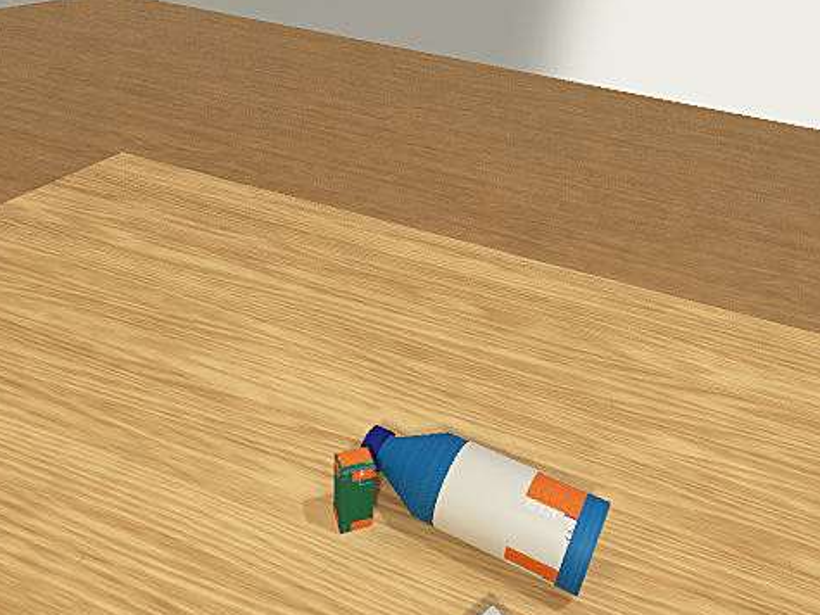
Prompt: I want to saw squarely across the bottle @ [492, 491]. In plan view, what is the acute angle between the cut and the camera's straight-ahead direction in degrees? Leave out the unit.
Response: 29

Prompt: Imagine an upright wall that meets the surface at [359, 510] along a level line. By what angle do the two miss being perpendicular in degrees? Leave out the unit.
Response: 90

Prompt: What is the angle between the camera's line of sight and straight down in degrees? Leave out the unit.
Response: 55

